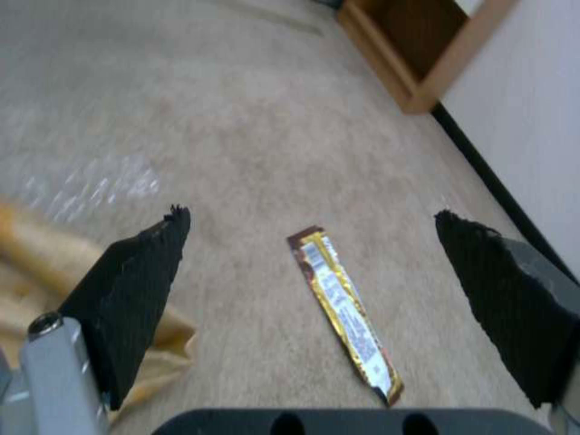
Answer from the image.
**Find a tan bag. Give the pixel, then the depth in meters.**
<37, 272>, 0.20 meters

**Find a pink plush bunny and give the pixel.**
pink plush bunny not visible

